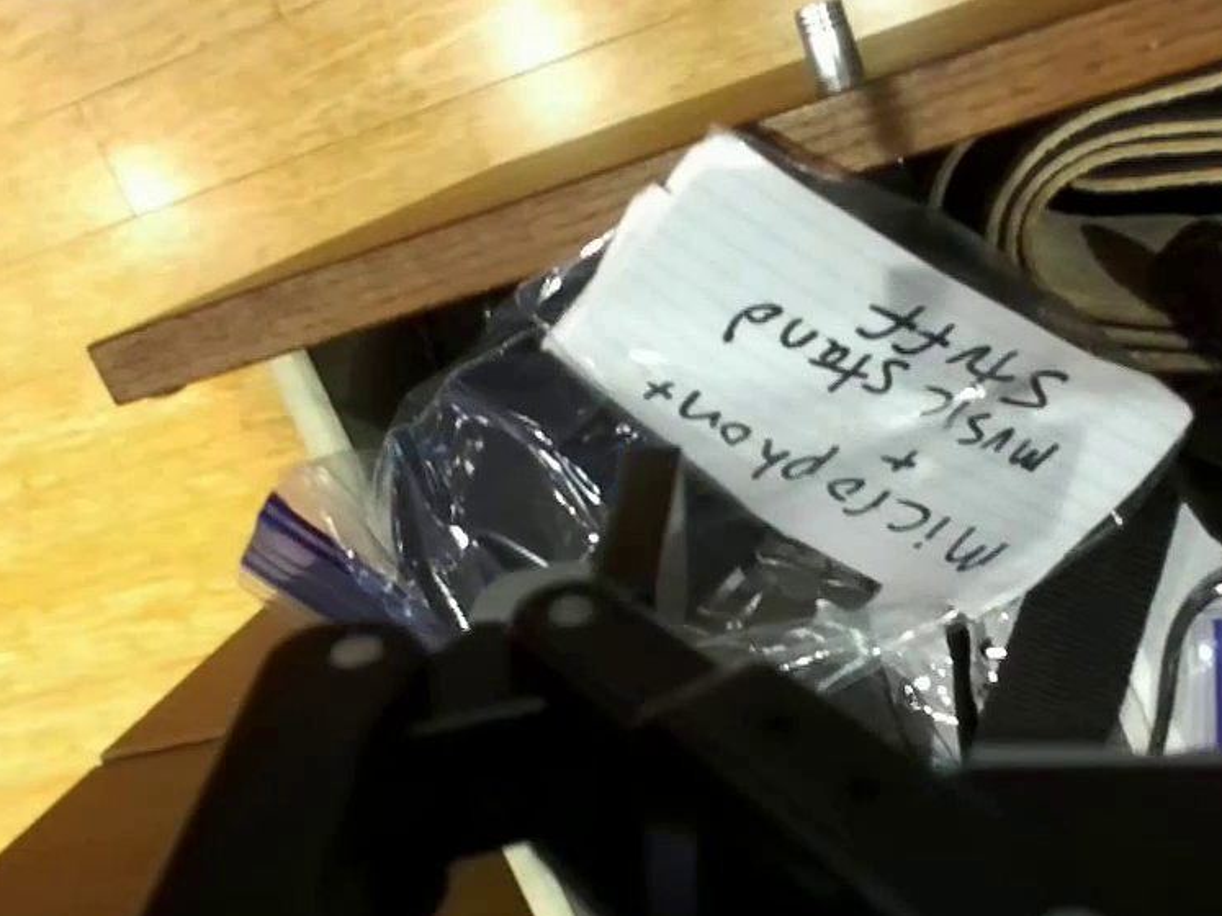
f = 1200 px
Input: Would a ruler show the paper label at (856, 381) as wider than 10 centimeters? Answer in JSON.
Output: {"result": false}
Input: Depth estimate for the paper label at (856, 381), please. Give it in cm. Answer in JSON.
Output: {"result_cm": 24.0}
